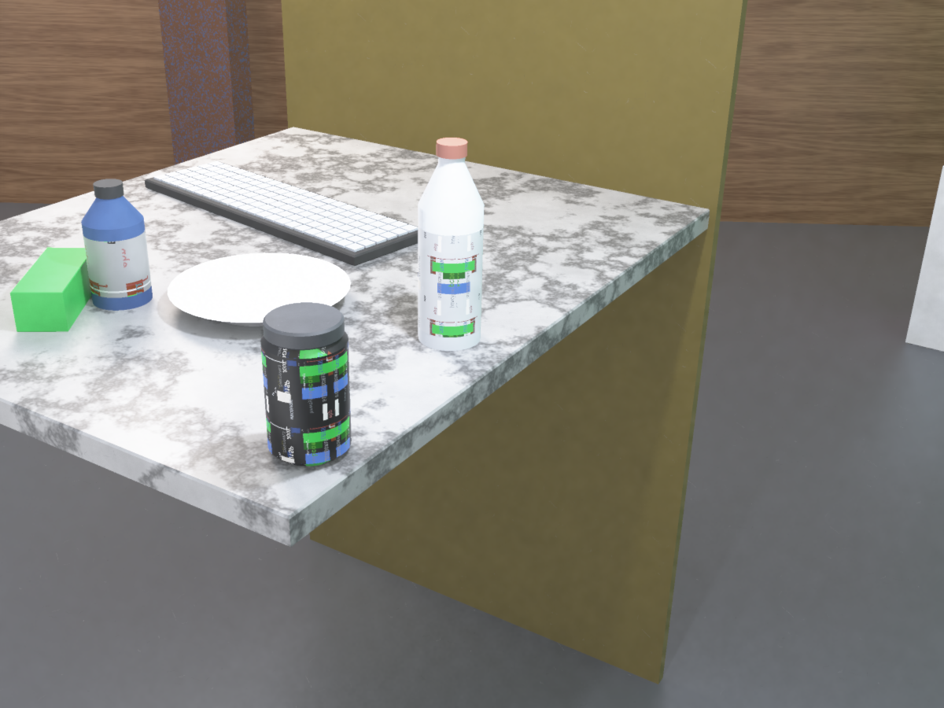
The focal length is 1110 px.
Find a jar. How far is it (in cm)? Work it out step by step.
Location: (306, 383)
Endpoints: (302, 302), (309, 465)
Apparent size = √((309 - 302)² + (465 - 302)²) = 163 px
Actual size ≈ 13.6 cm
Depth = focal length × actual size / apparent size = 1110 × 13.6 / 163 = 92.6 cm
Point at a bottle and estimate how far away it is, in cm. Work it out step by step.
Location: (116, 249)
Endpoints: (107, 179), (124, 309)
Apparent size = √((124 - 107)² + (309 - 179)²) = 131 px
Actual size ≈ 14.0 cm
Depth = focal length × actual size / apparent size = 1110 × 14.0 / 131 = 118.6 cm
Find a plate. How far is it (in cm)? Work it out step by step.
Location: (256, 286)
Endpoints: (168, 289), (348, 289)
Apparent size = 348 - 168 = 180 px
Actual size ≈ 19.5 cm
Depth = focal length × actual size / apparent size = 1110 × 19.5 / 180 = 120.2 cm
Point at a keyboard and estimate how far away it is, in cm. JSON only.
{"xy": [288, 212], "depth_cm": 145.9}
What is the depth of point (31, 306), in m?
1.141
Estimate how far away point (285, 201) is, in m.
1.496
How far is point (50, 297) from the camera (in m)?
1.138
